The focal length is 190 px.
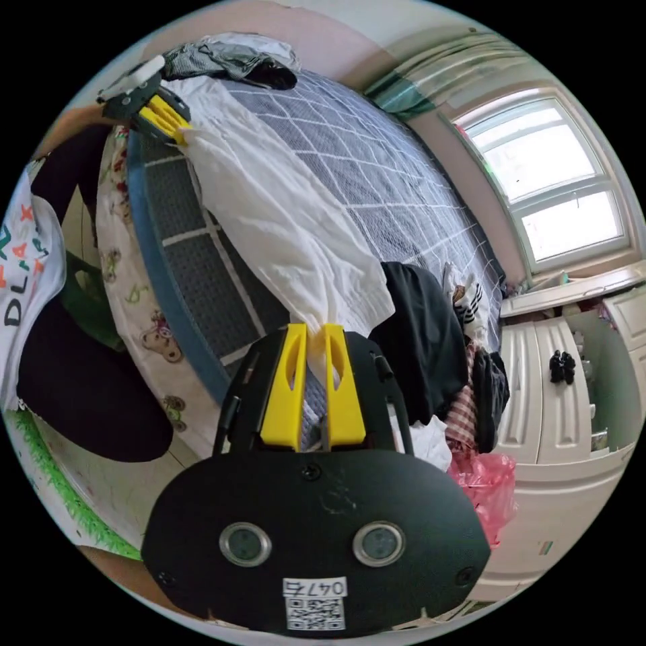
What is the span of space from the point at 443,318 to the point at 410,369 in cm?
16.3

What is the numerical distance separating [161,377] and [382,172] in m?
0.813

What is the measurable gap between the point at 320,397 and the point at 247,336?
13.8cm

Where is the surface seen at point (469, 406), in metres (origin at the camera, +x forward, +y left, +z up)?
(0.387, -0.381, -0.209)

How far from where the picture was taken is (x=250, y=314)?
0.243 m

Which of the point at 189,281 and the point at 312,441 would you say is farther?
the point at 312,441

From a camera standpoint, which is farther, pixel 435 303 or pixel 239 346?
pixel 435 303

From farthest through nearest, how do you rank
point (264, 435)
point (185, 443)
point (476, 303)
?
1. point (476, 303)
2. point (185, 443)
3. point (264, 435)

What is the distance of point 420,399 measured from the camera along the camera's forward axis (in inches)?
11.75

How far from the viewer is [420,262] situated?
505mm

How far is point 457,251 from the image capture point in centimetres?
76.9

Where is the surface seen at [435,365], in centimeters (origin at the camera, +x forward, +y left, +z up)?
(34.3, -22.6, -7.7)

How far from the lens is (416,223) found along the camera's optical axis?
1.849 ft

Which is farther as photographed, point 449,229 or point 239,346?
point 449,229

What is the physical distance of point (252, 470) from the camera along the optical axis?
1.73 inches

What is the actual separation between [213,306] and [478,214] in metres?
1.996

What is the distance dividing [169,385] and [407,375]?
14.09 inches

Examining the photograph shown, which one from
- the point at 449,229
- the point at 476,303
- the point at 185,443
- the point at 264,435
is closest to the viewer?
the point at 264,435

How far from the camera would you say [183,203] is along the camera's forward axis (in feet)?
0.651

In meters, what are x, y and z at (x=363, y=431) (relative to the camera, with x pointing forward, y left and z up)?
(0.061, -0.014, -0.037)

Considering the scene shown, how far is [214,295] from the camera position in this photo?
0.718 ft

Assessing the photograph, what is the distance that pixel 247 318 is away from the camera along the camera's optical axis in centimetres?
24.0

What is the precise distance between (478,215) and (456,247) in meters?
0.953
